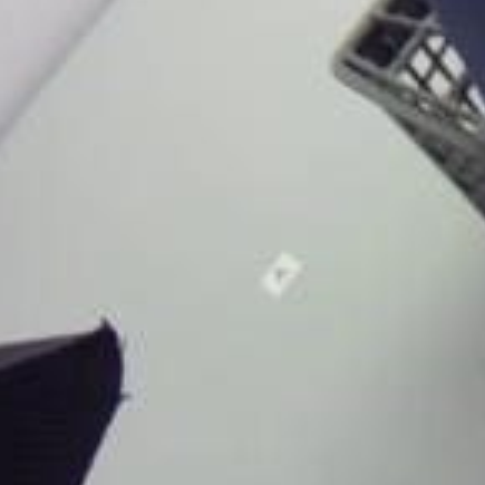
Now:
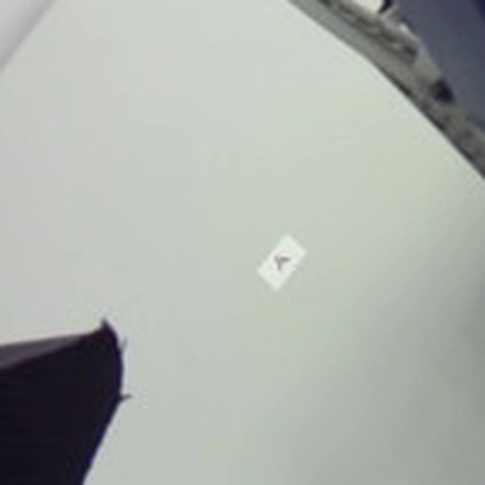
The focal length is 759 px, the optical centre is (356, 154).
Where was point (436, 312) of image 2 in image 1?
[408, 314]
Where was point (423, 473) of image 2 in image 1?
[392, 446]
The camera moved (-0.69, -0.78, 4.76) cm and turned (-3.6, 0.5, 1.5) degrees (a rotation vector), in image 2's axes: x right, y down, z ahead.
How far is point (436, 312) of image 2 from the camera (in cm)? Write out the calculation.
Same point in image 1: (408, 314)
Lens distortion: small
Without the rotation = (408, 314) rotated by (3.6, -0.5, -1.5) degrees = (404, 263)
Disparity in y = 263 − 312 = -49 px
Pixels from centre = 263 − 154 = 109 px
Depth = (focal length × move down − pixels from centre × move ahead) / disparity = (759 × (-0.78) − 109 × 4.76) / (-49) = (-592.02 − 518.84) / (-49) = -1110.86 / (-49) = 22.7 cm
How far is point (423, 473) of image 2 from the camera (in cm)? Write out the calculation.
Same point in image 1: (392, 446)
Lens distortion: too large to triangulate
Estimated depth ≈ 20.5 cm
